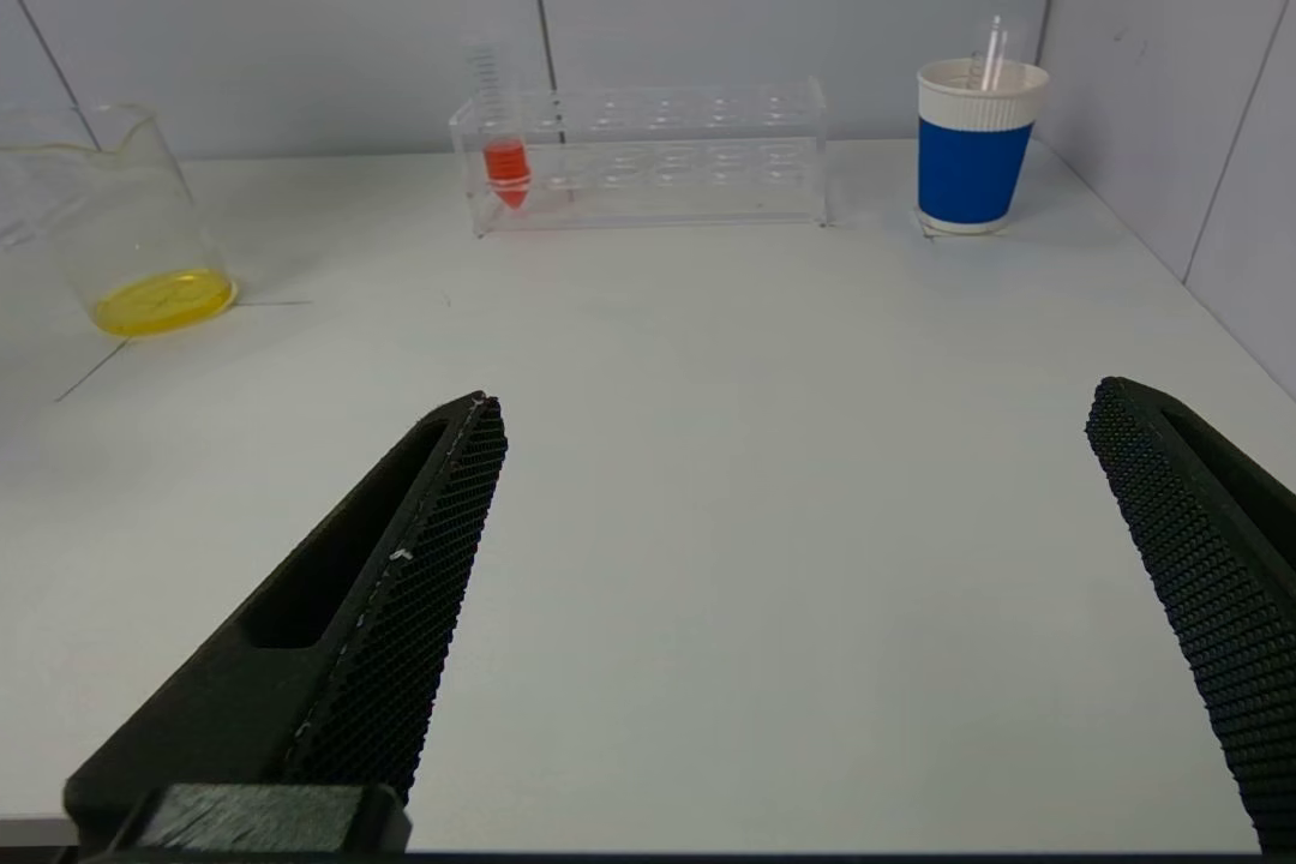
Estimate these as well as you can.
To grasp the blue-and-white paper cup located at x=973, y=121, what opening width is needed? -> 6.2 cm
